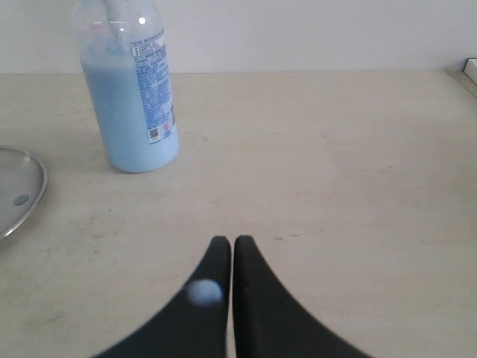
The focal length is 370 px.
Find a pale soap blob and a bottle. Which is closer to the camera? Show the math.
Pale soap blob: pixel (205, 291), depth ≈ 8.2 cm
Bottle: pixel (138, 96), depth ≈ 36.6 cm
Compare the depths: 8.2 < 36.6
Closer to the camera: pale soap blob
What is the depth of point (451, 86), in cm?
59.2
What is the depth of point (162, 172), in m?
0.42
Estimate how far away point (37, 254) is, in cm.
33.4
